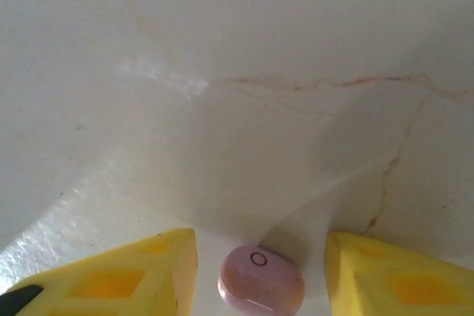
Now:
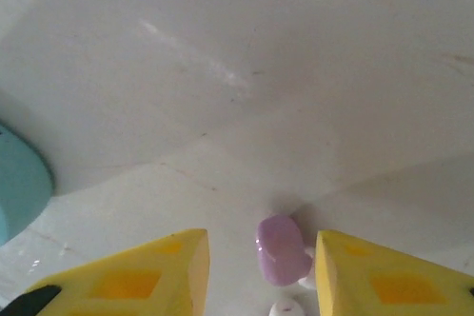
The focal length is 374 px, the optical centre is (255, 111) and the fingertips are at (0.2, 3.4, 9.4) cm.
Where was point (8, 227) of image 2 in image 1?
out of view
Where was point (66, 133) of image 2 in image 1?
out of view
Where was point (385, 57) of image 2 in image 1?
[176, 92]
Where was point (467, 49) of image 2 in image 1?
[245, 70]
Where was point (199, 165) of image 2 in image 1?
[69, 224]
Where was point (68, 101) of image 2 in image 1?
out of view
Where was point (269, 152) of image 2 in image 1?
[121, 202]
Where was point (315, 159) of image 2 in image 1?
[162, 202]
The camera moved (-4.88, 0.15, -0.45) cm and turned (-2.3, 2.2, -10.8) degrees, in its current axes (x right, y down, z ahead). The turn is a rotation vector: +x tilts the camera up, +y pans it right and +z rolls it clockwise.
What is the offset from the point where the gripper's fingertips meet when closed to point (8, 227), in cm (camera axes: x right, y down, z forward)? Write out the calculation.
In image 1: out of view, so can't triangulate
Estimated depth ≈ 12.5 cm
Right of the camera = (x − centre x) × depth ÷ focal length = (8 − 255) × 12.5 ÷ 374 = -8.3 cm
Down from the camera = (y − centre y) × depth ÷ focal length = (227 − 111) × 12.5 ÷ 374 = 3.9 cm
From the fingertips = (right, down, depth) − fingertips = (-8.3, 3.9, 12.5) − (0.2, 3.4, 9.4) = (-8.5, 0.5, 3.1) cm
Between the fingers? no
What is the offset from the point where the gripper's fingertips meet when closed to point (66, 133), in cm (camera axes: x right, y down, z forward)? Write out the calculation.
In image 1: out of view, so can't triangulate
Estimated depth ≈ 13.1 cm
Right of the camera = (x − centre x) × depth ÷ focal length = (66 − 255) × 13.1 ÷ 374 = -6.6 cm
Down from the camera = (y − centre y) × depth ÷ focal length = (133 − 111) × 13.1 ÷ 374 = 0.8 cm
From the fingertips = (right, down, depth) − fingertips = (-6.6, 0.8, 13.1) − (0.2, 3.4, 9.4) = (-6.8, -2.6, 3.7) cm
Between the fingers? no
